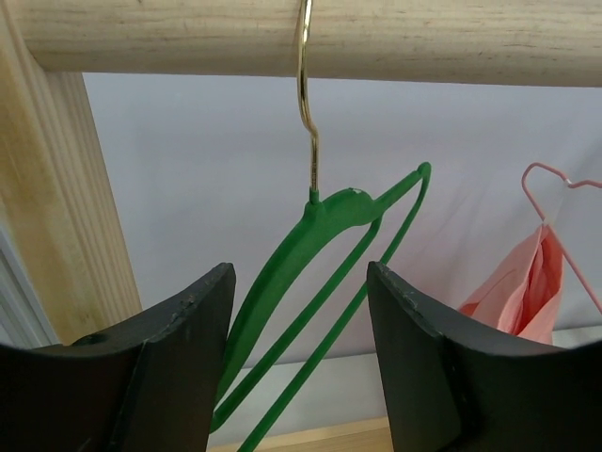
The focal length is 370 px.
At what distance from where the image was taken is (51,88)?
0.317ft

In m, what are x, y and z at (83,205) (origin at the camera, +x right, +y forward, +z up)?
(-0.070, 0.116, 0.005)

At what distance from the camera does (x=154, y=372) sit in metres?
0.071

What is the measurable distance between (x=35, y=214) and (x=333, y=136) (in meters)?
0.342

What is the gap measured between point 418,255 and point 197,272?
32.0 centimetres

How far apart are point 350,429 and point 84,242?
1.665 ft

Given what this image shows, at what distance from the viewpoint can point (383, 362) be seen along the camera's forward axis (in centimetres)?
12.2

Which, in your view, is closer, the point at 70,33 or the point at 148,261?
the point at 70,33

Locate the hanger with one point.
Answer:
(325,218)

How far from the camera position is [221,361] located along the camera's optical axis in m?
0.127

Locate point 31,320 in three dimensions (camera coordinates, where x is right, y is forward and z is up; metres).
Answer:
(-0.365, 0.482, -0.133)

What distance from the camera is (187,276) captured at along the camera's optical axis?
0.496 meters

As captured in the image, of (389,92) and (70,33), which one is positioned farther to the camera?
(389,92)

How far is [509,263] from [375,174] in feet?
0.611

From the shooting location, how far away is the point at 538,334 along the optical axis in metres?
0.373

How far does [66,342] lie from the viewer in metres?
0.128

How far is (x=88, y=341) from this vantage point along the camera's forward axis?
0.073 m

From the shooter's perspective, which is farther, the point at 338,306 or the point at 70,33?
the point at 338,306
